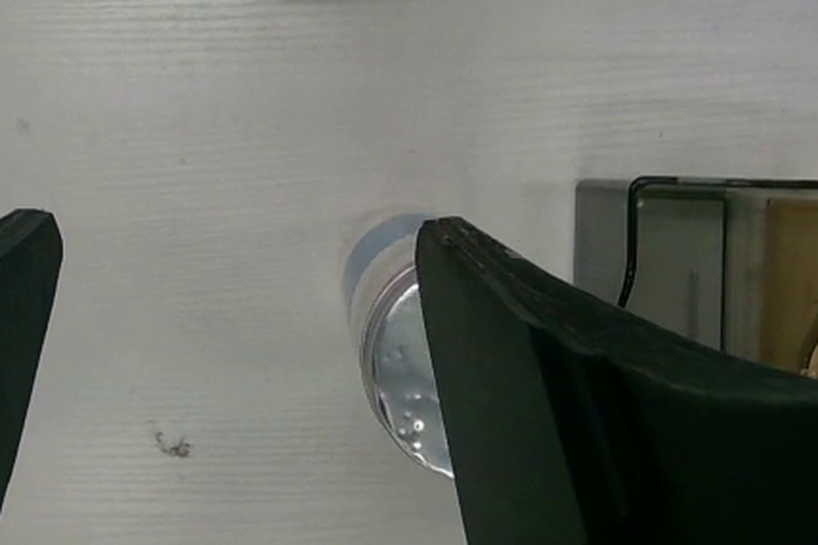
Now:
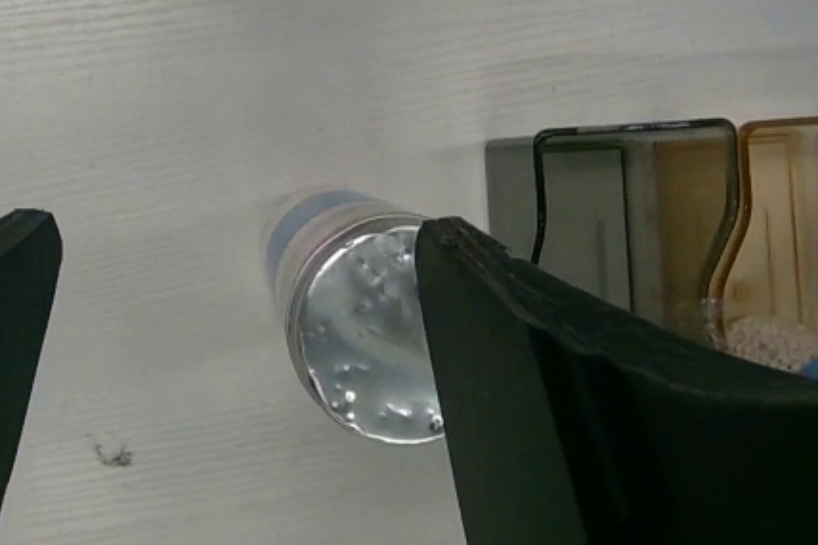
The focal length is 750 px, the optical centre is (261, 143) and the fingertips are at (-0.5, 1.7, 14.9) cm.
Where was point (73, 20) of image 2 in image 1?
[181, 17]
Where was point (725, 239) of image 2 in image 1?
out of view
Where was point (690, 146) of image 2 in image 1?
[802, 207]
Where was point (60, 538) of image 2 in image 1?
[112, 517]
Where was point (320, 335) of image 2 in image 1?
[395, 361]
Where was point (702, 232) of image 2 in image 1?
[810, 299]
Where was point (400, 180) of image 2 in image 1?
[486, 210]
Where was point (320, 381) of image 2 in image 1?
[390, 406]
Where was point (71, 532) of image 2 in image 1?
[124, 513]
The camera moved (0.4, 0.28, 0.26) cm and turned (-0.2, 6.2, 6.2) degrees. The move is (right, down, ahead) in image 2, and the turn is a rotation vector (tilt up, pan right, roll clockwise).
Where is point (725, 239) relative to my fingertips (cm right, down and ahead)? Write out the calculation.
In image 1: out of view, so can't triangulate
Depth by eye: about 28.6 cm
Right of the camera: about 17.9 cm
Down from the camera: about 3.7 cm
From the fingertips = (right, down, depth) - fingertips = (17.9, 3.7, 28.6) - (-0.5, 1.7, 14.9) = (18.4, 2.0, 13.7) cm
Between the fingers? no
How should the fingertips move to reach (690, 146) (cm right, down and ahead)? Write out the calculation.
In image 1: (802, 207)
Lens distortion: small
Corrected for the turn = (802, 207) rotated by (0.2, -6.2, -6.2) degrees = (690, 150)
Parallax in y = 150 - 146 = 4 px, too small to triangulate
Depth by eye: about 31.1 cm
Right of the camera: about 18.0 cm
Down from the camera: about 0.1 cm
From the fingertips = (right, down, depth) - fingertips = (18.0, 0.1, 31.1) - (-0.5, 1.7, 14.9) = (18.5, -1.6, 16.2) cm
Between the fingers? no
